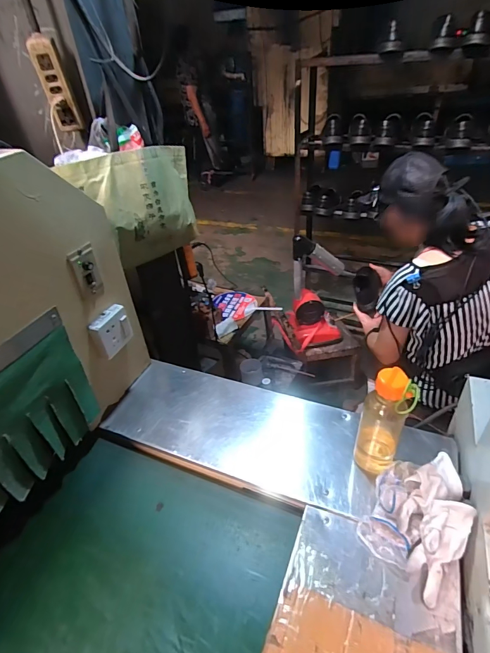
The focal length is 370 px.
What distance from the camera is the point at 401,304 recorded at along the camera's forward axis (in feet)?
3.52

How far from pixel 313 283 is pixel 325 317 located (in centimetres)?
110.6

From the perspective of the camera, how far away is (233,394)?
0.86 meters

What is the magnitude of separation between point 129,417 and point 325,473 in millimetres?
449

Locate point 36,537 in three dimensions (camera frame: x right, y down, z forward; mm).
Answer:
(-383, 387, 680)

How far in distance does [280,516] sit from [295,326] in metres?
1.09

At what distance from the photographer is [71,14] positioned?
2.295 feet

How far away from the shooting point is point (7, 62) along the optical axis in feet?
2.85

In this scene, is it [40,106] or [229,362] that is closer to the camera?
[40,106]

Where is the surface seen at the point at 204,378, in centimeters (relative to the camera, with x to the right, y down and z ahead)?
(-9.9, 12.9, 91.5)

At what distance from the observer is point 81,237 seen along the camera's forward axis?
68.4 centimetres

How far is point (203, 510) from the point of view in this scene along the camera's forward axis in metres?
0.69

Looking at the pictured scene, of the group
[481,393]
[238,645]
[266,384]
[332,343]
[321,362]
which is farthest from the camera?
[321,362]

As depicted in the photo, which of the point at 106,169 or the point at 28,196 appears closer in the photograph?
the point at 28,196

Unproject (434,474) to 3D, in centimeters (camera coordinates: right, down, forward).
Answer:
(30.3, 23.7, 59.3)

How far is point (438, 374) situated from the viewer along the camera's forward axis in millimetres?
1177

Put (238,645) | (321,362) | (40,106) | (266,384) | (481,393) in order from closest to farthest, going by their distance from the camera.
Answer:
1. (238,645)
2. (481,393)
3. (40,106)
4. (266,384)
5. (321,362)

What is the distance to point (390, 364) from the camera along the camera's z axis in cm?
119.5

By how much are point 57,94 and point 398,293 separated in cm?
98.5

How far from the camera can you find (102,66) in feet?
2.44

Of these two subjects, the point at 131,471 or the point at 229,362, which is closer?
the point at 131,471

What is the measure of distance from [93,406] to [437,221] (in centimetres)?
99.0

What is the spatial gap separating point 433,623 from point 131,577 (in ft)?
1.50
